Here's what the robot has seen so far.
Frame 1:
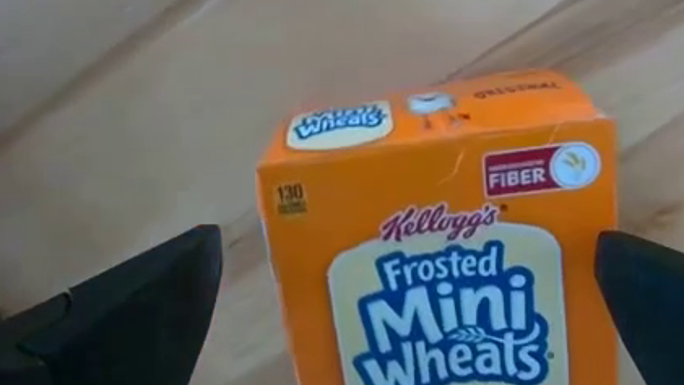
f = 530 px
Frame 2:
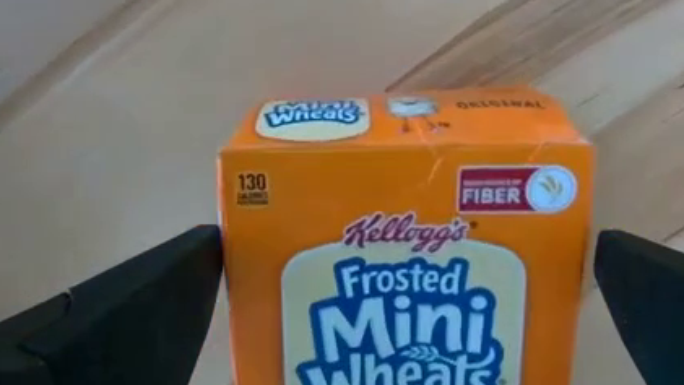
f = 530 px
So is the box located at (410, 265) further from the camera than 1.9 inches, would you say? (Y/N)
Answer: Y.
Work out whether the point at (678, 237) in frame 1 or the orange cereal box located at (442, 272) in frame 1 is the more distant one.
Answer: The point at (678, 237) in frame 1.
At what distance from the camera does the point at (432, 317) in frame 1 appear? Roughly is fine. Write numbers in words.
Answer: Four inches.
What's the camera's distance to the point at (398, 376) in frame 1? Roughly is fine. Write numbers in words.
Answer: Five inches.
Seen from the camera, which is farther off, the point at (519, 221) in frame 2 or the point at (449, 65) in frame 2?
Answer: The point at (449, 65) in frame 2.
